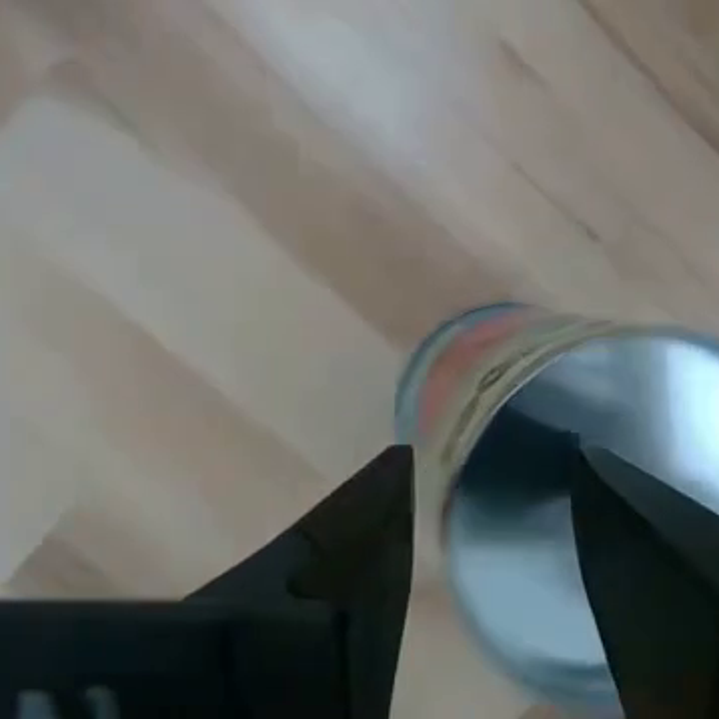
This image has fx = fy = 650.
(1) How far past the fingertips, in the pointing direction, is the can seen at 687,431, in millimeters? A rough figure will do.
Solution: 11 millimetres
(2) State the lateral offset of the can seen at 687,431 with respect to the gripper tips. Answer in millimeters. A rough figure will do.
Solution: Right: 36 millimetres
